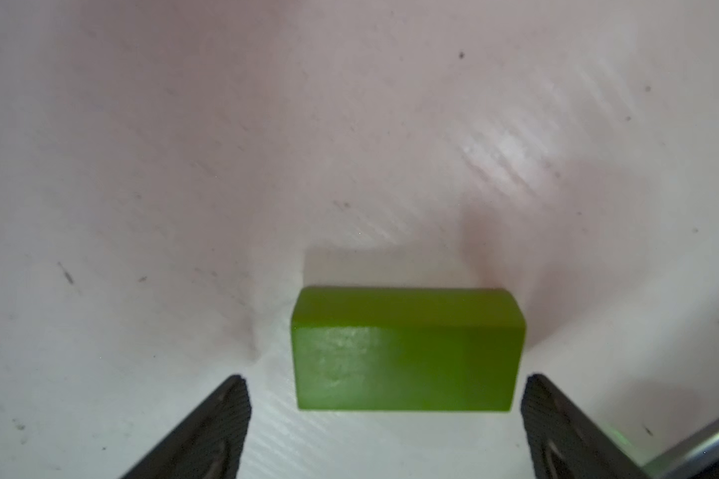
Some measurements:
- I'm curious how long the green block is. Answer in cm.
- about 6.0 cm
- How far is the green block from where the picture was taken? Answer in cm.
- about 8.7 cm
